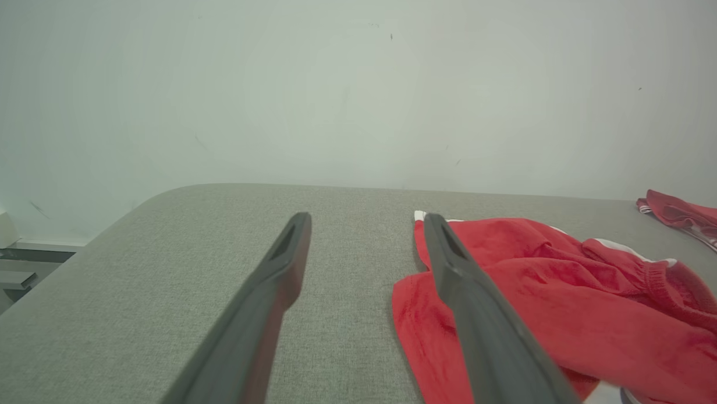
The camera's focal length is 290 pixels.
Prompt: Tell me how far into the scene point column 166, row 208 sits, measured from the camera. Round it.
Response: 42 centimetres

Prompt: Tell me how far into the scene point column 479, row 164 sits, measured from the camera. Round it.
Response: 68 centimetres

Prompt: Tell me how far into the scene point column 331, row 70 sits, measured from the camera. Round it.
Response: 59 centimetres

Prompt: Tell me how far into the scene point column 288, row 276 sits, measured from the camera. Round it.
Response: 8 centimetres

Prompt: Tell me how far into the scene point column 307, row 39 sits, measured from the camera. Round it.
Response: 56 centimetres

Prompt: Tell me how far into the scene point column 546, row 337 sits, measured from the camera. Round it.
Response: 20 centimetres

